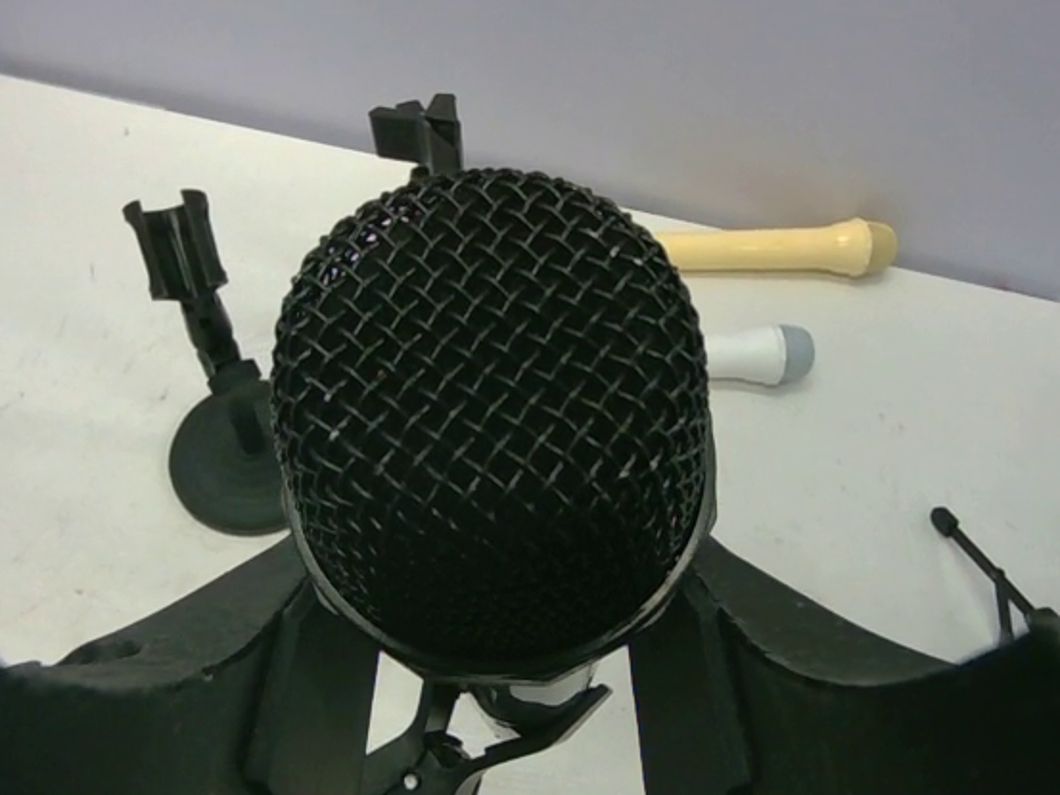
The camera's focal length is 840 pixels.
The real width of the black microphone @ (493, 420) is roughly 4.7 centimetres.
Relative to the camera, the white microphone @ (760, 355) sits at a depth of 63.2 centimetres.
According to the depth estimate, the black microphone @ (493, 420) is 8.5 centimetres from the camera.
